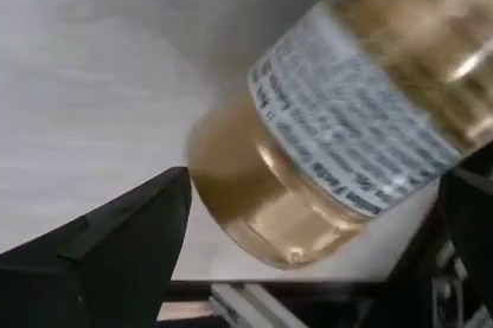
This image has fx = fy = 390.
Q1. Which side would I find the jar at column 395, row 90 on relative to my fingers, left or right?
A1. right

